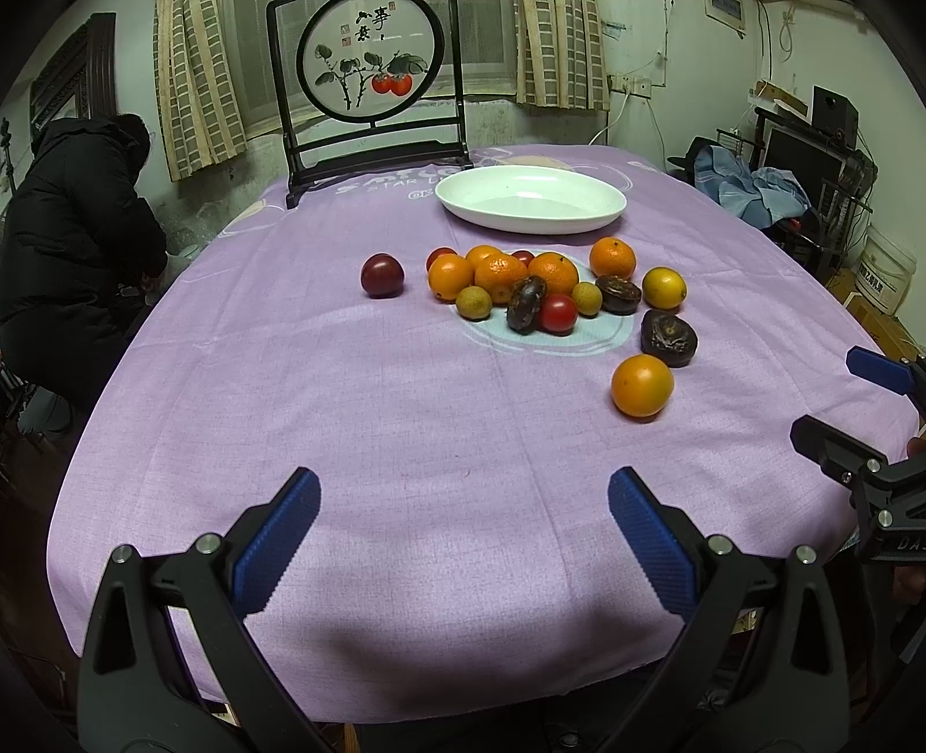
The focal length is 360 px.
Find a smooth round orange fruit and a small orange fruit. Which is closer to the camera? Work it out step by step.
Smooth round orange fruit: pixel (641, 383), depth ≈ 18.7 cm
Small orange fruit: pixel (561, 276), depth ≈ 27.2 cm
Comparison: 18.7 < 27.2
Answer: smooth round orange fruit
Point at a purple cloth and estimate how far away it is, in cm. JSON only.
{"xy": [464, 568], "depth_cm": 14.3}
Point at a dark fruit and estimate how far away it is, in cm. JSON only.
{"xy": [667, 336], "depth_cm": 22.6}
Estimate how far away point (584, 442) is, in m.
0.190
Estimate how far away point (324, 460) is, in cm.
19.2
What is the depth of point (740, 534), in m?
0.130
